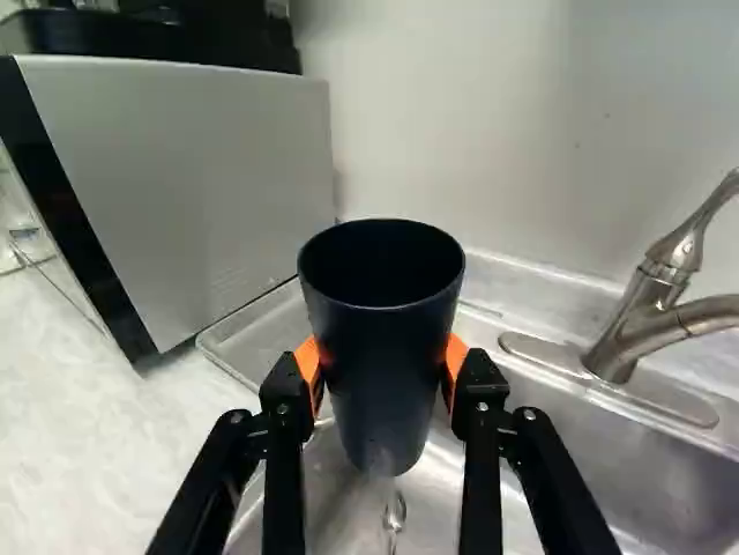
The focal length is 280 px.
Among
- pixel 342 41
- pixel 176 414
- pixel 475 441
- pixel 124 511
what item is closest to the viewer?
pixel 475 441

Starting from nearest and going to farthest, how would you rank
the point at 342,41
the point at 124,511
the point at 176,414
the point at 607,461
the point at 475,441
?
the point at 475,441 → the point at 124,511 → the point at 176,414 → the point at 607,461 → the point at 342,41

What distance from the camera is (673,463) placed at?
32.0 cm

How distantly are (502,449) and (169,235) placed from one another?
14.21 inches

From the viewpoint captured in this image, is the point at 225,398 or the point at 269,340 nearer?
the point at 225,398

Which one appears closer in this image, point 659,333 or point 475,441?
point 475,441

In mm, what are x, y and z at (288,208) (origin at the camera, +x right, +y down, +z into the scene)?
(-142, -122, 427)

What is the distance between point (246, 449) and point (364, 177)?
0.515 meters

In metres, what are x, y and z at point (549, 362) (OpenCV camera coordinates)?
(0.234, 0.103, 0.381)

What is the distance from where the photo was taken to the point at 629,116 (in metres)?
0.323

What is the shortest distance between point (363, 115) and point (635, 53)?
1.223ft

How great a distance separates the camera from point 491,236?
472 millimetres

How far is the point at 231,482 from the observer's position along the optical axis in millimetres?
107

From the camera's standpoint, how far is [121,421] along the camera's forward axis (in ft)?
1.044

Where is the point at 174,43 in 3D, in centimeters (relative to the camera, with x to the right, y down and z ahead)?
(-20.9, -25.0, 27.3)

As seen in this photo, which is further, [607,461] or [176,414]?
[607,461]

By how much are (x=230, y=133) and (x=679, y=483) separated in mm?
688

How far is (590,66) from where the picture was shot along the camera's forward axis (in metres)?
0.321

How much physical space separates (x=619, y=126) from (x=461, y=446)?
0.506 metres

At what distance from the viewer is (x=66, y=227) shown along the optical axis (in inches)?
9.15

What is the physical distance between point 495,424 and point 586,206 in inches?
15.83

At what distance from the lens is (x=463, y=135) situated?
0.424 m

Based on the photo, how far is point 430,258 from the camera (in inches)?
6.51
